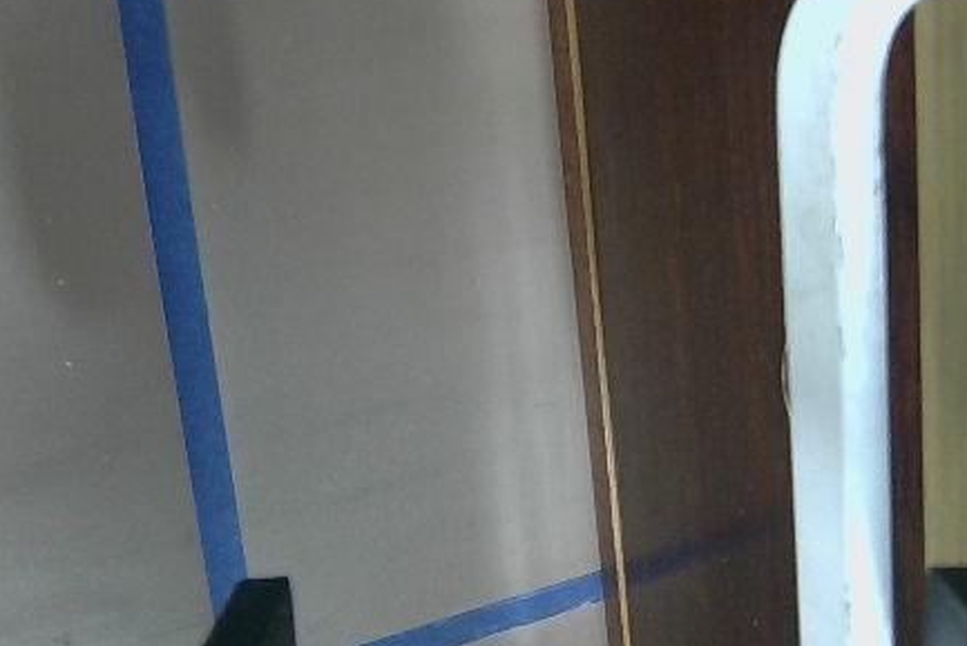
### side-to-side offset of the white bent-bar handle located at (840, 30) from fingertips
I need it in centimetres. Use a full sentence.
In the left-right direction, the white bent-bar handle located at (840, 30) is displaced from the claw by 2.6 cm right.

